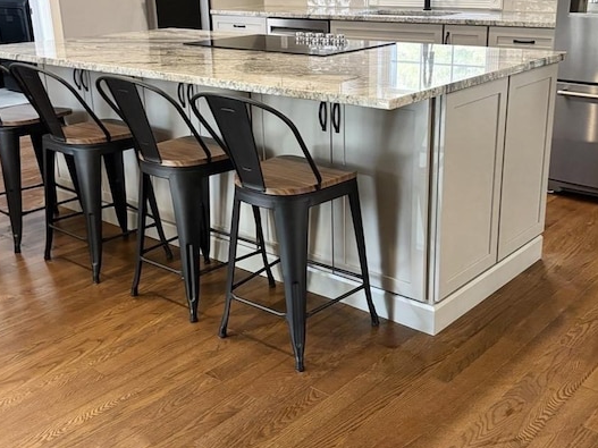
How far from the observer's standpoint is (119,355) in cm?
253

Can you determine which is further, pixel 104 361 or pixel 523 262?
pixel 523 262

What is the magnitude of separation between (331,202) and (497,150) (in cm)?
66

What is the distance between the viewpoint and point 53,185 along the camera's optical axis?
334cm

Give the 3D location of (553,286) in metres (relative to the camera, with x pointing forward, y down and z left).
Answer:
(2.95, 0.26, -1.05)

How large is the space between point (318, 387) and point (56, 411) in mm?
810

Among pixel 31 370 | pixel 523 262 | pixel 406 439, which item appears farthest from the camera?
pixel 523 262

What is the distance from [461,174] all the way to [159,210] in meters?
1.62

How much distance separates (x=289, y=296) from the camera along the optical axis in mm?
2356

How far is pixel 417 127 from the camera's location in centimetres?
237

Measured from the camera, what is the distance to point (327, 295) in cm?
289

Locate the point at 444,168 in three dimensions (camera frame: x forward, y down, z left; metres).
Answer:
(2.41, -0.19, -0.49)

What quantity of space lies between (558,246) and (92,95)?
2406 millimetres

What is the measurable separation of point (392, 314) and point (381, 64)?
960mm

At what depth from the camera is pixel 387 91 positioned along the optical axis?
7.19 feet

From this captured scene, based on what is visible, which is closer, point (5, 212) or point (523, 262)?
point (523, 262)

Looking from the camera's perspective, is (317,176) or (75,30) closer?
(317,176)

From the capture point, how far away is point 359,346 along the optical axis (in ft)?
8.29

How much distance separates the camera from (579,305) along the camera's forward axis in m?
2.78

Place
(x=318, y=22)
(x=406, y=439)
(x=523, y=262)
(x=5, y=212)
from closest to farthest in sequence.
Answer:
(x=406, y=439)
(x=523, y=262)
(x=5, y=212)
(x=318, y=22)

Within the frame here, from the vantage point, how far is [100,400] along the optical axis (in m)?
2.26

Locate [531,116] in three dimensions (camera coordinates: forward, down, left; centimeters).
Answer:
(287, -44, -94)

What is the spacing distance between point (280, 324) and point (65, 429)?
87cm
